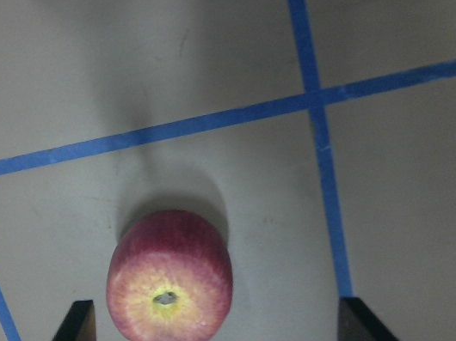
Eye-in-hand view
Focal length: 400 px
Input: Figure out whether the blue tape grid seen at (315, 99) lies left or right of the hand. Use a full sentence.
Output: The blue tape grid seen at (315, 99) lies to the gripper's right.
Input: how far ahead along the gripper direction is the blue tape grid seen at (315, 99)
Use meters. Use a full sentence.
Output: The forward distance from the fingertips along the approach axis to the blue tape grid seen at (315, 99) is 0.089 m.
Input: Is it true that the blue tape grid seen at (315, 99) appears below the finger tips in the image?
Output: No.
